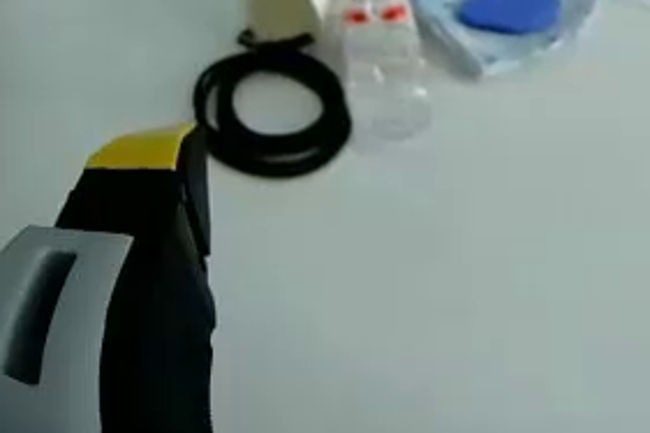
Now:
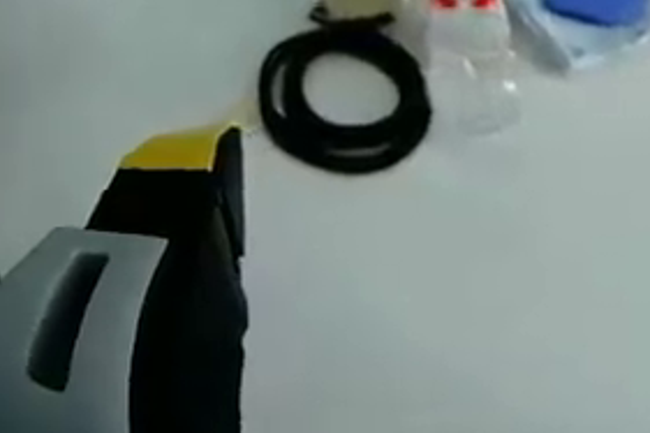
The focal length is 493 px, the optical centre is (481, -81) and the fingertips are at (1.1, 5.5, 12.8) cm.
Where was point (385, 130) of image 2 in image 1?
[309, 138]
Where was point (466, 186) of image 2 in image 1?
[387, 188]
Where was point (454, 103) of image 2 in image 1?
[369, 110]
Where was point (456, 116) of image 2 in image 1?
[371, 122]
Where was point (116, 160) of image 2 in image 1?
[82, 161]
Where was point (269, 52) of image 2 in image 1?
[202, 73]
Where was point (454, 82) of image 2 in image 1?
[369, 91]
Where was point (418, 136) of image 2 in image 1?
[340, 142]
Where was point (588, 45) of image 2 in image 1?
[501, 52]
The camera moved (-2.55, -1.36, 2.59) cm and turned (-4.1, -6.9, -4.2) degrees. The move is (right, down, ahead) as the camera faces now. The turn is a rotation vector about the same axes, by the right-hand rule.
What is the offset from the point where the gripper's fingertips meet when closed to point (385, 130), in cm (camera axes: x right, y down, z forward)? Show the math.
Match in image 1: (309, 138)
Lens distortion: too large to triangulate
Estimated depth ≈ 26.2 cm
Right of the camera ≈ -5.6 cm
Down from the camera ≈ 12.2 cm
Offset = (right, down, depth) - fingertips = (-5.6, 12.2, 26.2) - (1.1, 5.5, 12.8) = (-6.7, 6.7, 13.4) cm
Between the fingers? no
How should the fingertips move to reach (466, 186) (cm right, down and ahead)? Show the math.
Match in image 1: (387, 188)
Lens distortion: large, but it mostly cancels out here
Without the rotation = (387, 188) rotated by (4.1, 6.9, 4.2) degrees = (432, 135)
Shift in y = 135 - 186 = -51 px
Pixels from centre = 135 - (-81) = 216 px
Depth = (focal length · move down - pixels from centre · move ahead) / shift = (493 · (-1.36) - 216 · 2.59) / (-51) = (-670.48 - 559.44) / (-51) = -1229.92 / (-51) = 24.1 cm
Right of the camera ≈ -0.9 cm
Down from the camera ≈ 14.6 cm
Offset = (right, down, depth) - fingertips = (-0.9, 14.6, 24.1) - (1.1, 5.5, 12.8) = (-2.0, 9.1, 11.3) cm
Between the fingers? no
